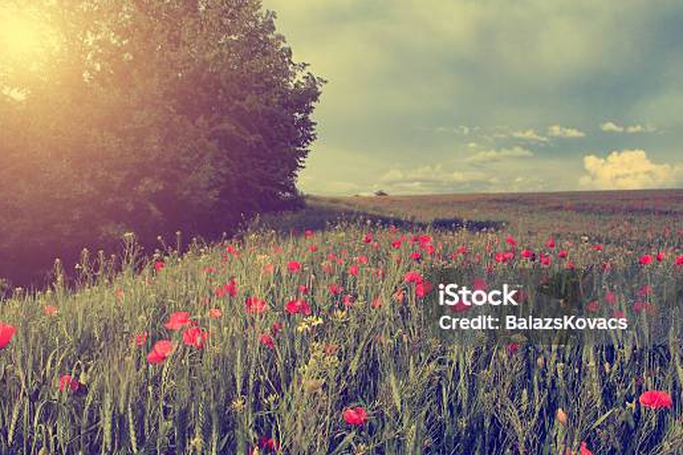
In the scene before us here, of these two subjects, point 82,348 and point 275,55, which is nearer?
point 82,348

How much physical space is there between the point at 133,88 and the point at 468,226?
449 inches

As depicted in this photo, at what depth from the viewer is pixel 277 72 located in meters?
17.2

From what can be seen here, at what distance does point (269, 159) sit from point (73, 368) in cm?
1469

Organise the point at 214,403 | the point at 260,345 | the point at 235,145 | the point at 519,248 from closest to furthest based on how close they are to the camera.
the point at 214,403 < the point at 260,345 < the point at 519,248 < the point at 235,145

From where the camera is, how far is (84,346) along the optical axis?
3259mm

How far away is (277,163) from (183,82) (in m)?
4.16

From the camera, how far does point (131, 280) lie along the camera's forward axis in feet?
15.4

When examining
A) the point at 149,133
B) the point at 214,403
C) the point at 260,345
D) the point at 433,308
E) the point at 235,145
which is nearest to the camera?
the point at 214,403

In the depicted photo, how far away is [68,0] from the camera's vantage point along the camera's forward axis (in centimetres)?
1510

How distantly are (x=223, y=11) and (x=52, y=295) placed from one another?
14.2 metres

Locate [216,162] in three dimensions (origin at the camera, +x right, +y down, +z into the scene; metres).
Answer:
(-3.66, -1.91, 14.39)

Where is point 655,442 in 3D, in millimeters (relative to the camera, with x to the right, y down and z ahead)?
(1399, 956, 2172)

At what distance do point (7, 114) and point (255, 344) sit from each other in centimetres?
1457

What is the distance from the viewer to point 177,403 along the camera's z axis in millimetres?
2099

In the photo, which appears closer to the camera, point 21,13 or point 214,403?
point 214,403

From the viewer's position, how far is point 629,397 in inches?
98.0

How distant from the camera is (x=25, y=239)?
1316 cm

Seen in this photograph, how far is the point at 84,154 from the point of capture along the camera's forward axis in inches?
508

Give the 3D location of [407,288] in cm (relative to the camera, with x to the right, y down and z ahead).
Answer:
(57, 52, 420)

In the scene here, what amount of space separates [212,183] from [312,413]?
12.9 m

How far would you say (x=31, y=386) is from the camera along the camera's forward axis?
7.85 feet

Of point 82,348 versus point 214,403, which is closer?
point 214,403
